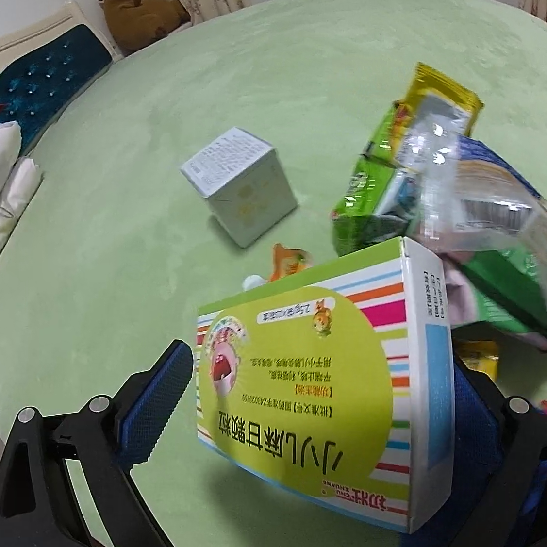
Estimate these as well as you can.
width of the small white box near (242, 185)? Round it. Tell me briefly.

Roughly 6 cm.

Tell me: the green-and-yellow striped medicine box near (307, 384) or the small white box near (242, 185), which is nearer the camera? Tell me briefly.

The green-and-yellow striped medicine box is closest.

